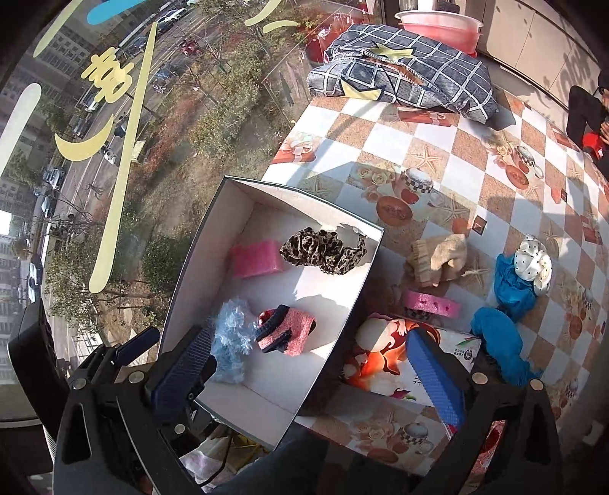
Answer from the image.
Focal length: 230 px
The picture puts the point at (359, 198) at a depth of 326 mm.
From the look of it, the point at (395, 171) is 317 mm from the camera.
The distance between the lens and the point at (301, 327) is 291 mm.
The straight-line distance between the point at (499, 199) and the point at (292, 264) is 345 mm.
